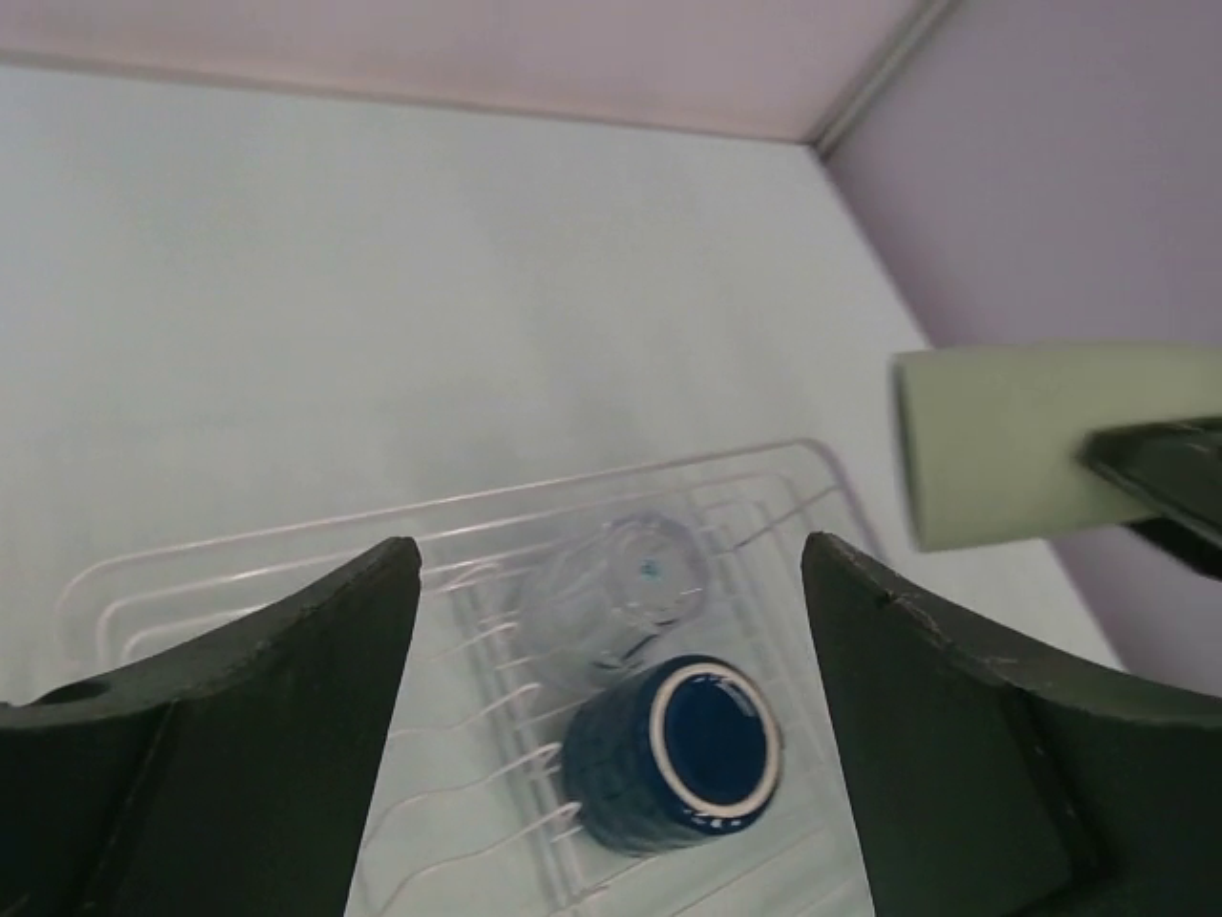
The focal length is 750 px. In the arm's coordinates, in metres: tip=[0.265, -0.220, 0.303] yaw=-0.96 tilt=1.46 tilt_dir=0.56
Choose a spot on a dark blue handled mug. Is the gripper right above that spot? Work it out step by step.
Dark blue handled mug: pixel (673, 755)
Where the gripper would land: (366, 780)
Offset right in the image ≈ 0.117 m
Offset up in the image ≈ 0.003 m
Image right, in the arm's axes = (cos(yaw), sin(yaw)) = (cos(-0.96), sin(-0.96)) = (0.574, -0.819)
Image up, in the arm's axes = (-sin(yaw), cos(yaw)) = (0.819, 0.574)
Move = offset right × image right + offset up × image up = 0.117 × (0.574, -0.819) + 0.003 × (0.819, 0.574) = (0.070, -0.094) m
New position = tip + move = (0.265, -0.220) + (0.070, -0.094) = (0.335, -0.314) m
Length of the move = √(0.070² + (-0.094)²) = 0.117 m
Lined up (within 0.02 m)? 0.117 ≥ 0.02, so no
